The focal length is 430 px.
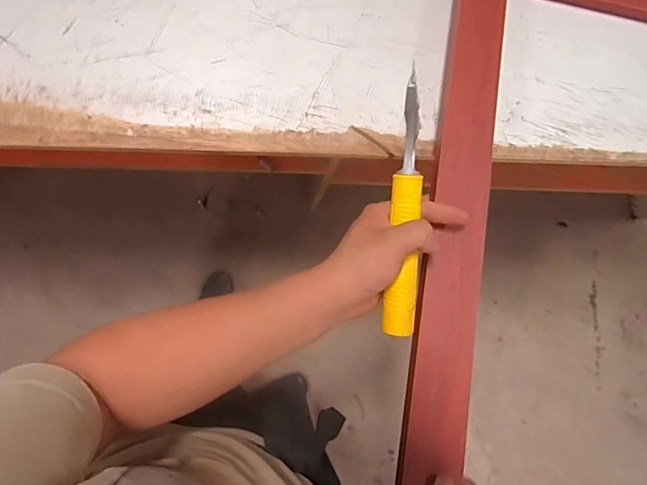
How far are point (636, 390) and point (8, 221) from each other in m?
1.917

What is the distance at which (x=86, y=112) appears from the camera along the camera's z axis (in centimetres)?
43.4

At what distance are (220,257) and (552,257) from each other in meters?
1.021

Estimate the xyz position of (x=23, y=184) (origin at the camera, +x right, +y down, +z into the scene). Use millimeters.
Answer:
(-850, -164, 1131)

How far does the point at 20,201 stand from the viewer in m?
1.161

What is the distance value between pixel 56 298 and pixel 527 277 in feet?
4.677

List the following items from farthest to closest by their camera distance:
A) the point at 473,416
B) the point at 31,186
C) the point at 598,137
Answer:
1. the point at 473,416
2. the point at 31,186
3. the point at 598,137

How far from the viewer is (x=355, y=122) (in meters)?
0.470

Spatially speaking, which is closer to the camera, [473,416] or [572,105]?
[572,105]

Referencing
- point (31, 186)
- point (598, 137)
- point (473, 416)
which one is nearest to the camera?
point (598, 137)

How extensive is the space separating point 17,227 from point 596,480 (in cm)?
180.5

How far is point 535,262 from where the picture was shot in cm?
138.3

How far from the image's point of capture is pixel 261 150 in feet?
1.483

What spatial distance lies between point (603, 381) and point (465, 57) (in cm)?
128.0

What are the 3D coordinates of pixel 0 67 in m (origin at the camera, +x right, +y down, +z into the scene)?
(-0.353, -0.192, 0.428)

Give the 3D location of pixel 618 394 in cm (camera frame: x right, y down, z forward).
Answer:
(84.8, 43.7, 137.4)

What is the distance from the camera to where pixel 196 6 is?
0.463 m

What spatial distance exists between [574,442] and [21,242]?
169.0 centimetres

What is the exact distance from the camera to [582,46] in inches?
20.47

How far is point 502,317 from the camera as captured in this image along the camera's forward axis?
1.352 meters

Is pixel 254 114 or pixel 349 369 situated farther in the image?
pixel 349 369

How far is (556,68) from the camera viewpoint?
0.512 metres

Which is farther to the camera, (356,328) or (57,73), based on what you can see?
(356,328)
